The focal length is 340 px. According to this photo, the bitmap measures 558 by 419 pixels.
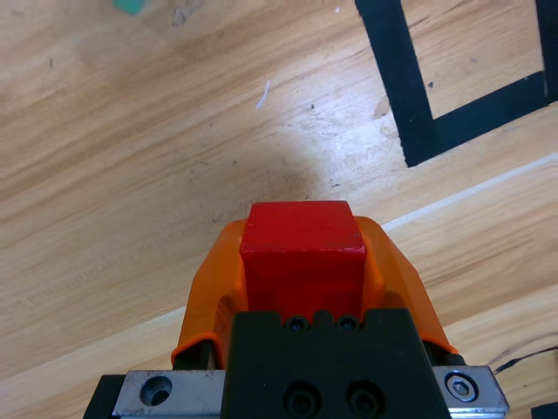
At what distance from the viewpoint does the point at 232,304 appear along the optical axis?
0.324ft

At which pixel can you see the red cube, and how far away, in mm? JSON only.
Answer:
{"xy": [301, 249], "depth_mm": 110}

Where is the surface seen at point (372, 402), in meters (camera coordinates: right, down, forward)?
(0.018, 0.036, 0.064)

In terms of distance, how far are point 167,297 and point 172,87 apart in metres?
0.126

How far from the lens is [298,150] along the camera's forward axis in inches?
7.43

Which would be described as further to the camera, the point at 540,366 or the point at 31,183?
the point at 540,366

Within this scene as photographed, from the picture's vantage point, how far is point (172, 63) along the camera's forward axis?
17.0cm

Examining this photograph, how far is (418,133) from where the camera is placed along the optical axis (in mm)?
189

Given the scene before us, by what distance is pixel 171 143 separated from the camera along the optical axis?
18.4 cm

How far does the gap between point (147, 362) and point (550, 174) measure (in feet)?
0.926

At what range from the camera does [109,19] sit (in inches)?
6.39

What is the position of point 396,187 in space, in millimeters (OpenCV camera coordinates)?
(69, -14, 199)

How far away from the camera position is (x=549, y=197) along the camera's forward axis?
0.206 m

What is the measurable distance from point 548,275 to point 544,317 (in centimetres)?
3.4

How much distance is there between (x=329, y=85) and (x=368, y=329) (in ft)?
0.450

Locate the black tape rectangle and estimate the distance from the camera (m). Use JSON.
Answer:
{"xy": [397, 78], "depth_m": 0.178}

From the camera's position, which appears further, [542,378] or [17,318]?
[542,378]

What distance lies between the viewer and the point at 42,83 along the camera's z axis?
17.0 cm

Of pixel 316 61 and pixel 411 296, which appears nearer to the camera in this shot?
pixel 411 296
